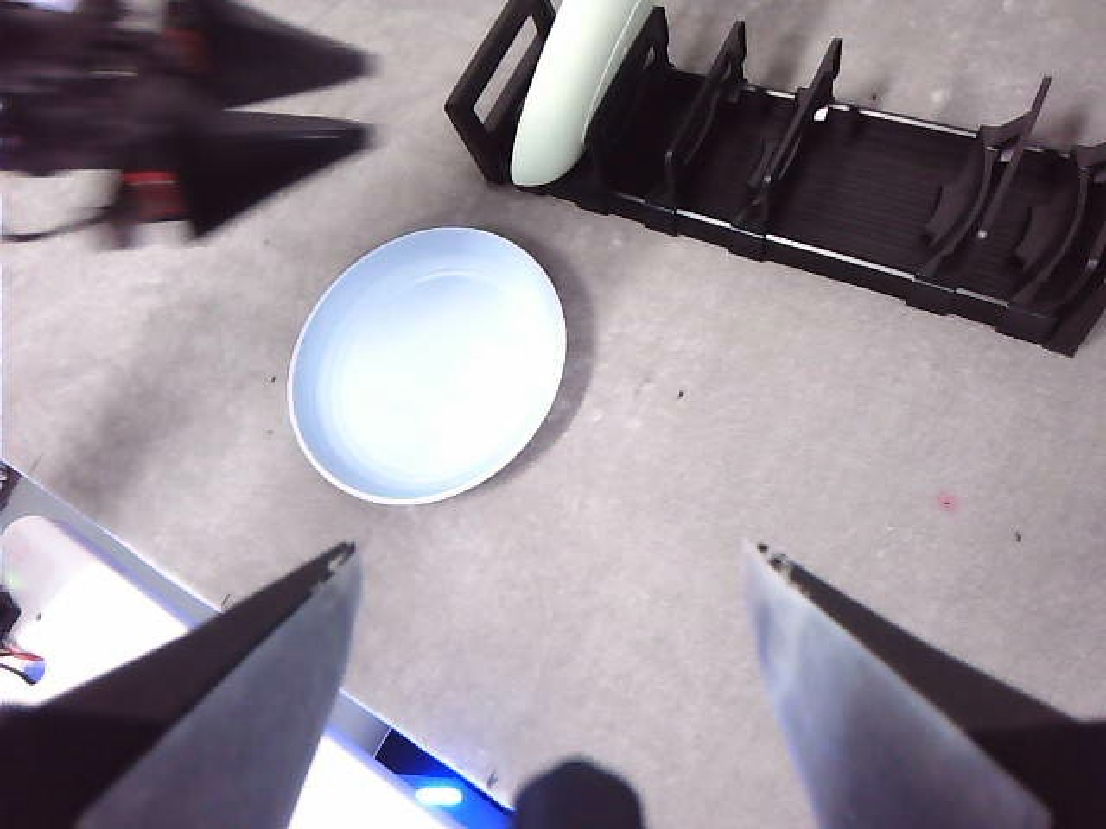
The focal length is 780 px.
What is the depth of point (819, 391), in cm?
45.9
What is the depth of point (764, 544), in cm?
43.5
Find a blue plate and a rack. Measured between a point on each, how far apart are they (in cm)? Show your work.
Blue plate: at (431, 365), depth ≈ 53.8 cm
Rack: at (811, 171), depth ≈ 50.1 cm
Offset across the image ≈ 27.8 cm
Depth offset = 53.8 − 50.1 = 3.7 cm
Total distance = √(offset across the image² + depth offset²) = √(27.8² + 3.7²) = 28.0 cm
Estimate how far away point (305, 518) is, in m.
0.528
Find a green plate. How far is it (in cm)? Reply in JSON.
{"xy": [578, 80], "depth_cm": 41.9}
